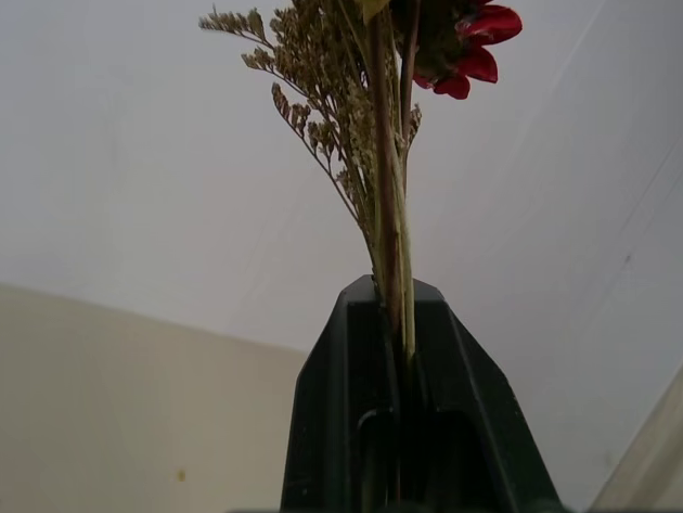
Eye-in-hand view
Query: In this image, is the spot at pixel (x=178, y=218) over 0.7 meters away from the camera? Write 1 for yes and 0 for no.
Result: 0
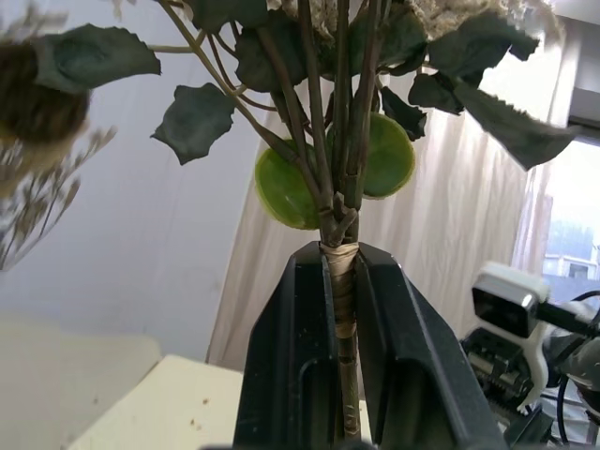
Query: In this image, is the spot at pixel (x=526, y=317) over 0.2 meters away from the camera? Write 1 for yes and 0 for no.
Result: 1
